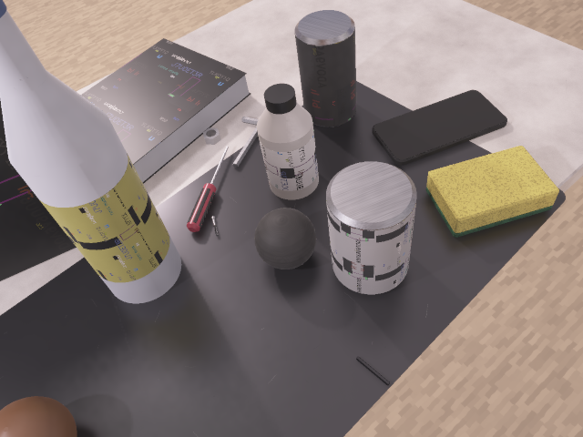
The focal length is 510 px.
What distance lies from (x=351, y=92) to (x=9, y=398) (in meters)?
0.47

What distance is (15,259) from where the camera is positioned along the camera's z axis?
1.730 ft

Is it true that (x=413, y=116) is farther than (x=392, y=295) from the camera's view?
Yes

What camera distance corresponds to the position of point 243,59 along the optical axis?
737 millimetres

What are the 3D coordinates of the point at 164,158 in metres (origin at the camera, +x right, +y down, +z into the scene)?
(-0.153, -0.072, 0.614)

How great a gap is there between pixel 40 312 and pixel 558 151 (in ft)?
1.89

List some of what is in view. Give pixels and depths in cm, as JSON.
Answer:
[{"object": "hex key", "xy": [249, 141], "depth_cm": 61.7}, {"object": "sponge", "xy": [490, 190], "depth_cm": 49.8}, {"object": "bottle", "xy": [72, 159], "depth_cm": 35.5}]

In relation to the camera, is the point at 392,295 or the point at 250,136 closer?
the point at 392,295

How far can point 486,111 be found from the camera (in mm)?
599

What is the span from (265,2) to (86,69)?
1.80 meters

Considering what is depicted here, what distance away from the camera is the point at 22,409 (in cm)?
38.1

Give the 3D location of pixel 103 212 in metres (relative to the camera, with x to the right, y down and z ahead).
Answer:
(-0.147, -0.005, 0.397)

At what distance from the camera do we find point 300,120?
492 millimetres

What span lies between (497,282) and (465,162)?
1.02 metres

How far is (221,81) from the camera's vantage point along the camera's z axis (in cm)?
65.4

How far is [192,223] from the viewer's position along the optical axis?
53.6 centimetres

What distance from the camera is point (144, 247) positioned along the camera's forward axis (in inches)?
17.68
